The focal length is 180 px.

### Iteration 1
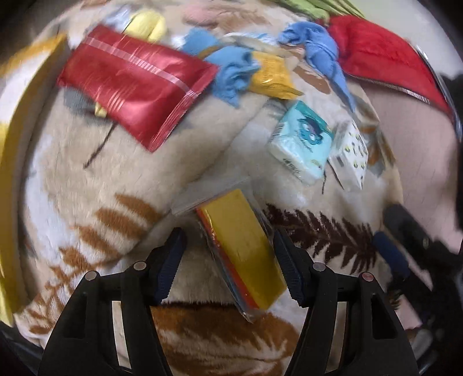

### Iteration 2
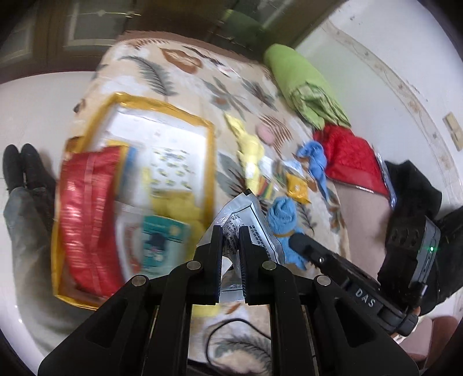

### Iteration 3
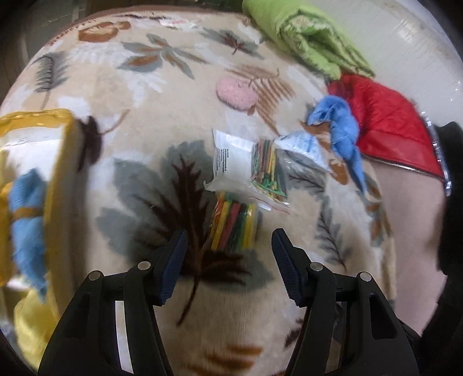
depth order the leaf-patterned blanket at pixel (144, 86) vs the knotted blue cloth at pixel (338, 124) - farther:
the knotted blue cloth
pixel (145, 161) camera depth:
5.7 inches
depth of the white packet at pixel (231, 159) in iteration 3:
6.8 inches
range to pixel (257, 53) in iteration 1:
5.5 inches
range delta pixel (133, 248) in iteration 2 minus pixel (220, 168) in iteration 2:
-6.4 inches
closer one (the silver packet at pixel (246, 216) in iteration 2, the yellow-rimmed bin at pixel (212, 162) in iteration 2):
the silver packet
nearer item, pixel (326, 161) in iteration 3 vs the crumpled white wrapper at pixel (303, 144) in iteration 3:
the crumpled white wrapper at pixel (303, 144) in iteration 3
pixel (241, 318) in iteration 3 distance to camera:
4.9 inches
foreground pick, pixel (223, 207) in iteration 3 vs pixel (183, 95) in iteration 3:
pixel (223, 207) in iteration 3
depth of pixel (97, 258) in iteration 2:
5.2 inches
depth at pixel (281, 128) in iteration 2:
20.5 inches
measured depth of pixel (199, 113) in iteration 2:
13.7 inches
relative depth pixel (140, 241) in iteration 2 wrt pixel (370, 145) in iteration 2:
-14.0 inches
